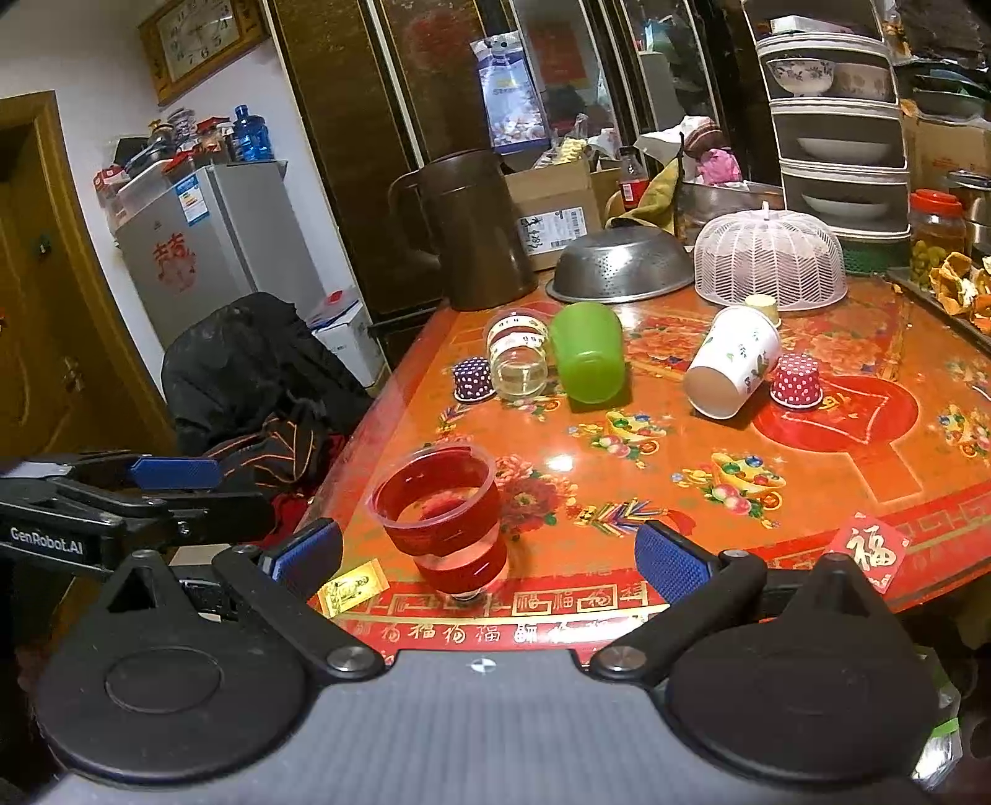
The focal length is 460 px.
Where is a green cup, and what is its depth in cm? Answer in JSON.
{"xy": [587, 361], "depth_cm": 37.1}
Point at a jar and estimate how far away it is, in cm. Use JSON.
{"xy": [518, 361], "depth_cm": 42.2}
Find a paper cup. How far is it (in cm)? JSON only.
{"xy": [731, 369], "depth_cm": 30.0}
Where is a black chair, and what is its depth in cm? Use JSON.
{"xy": [261, 372], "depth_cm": 110.6}
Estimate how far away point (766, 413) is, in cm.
32.2
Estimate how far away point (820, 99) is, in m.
0.384
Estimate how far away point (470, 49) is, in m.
0.964
